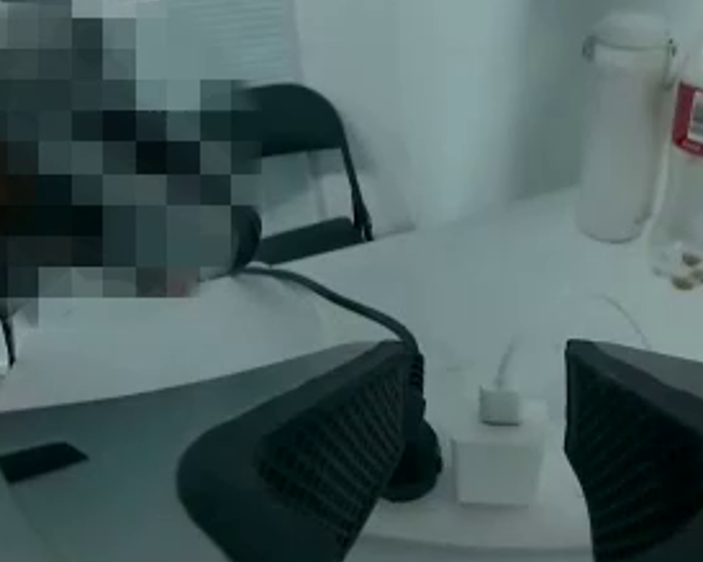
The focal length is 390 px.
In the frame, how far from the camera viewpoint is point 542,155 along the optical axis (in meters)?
0.450

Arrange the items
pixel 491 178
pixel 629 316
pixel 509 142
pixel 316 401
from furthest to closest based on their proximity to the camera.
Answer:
pixel 491 178 > pixel 509 142 > pixel 629 316 > pixel 316 401

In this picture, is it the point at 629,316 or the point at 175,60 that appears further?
the point at 175,60

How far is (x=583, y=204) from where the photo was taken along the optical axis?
312 mm

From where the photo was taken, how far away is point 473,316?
296mm

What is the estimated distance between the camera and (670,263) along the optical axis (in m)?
0.253

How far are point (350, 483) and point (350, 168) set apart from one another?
41.24 inches

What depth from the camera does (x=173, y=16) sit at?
0.898 meters

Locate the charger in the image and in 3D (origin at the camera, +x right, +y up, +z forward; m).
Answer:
(506, 460), at (0.059, -0.079, 0.158)

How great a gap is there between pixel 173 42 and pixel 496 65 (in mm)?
907

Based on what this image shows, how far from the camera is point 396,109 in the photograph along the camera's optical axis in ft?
3.452

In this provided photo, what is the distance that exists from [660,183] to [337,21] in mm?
980

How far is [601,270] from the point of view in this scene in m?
0.287

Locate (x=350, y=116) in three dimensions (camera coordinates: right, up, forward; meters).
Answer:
(-0.023, 0.479, 1.111)

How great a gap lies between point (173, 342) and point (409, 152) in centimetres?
81.2

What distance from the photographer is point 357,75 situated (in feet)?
3.401

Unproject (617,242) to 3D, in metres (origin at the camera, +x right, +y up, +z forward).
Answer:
(0.239, 0.023, 0.302)

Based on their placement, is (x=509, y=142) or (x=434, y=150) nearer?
(x=509, y=142)

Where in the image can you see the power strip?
(440, 522)
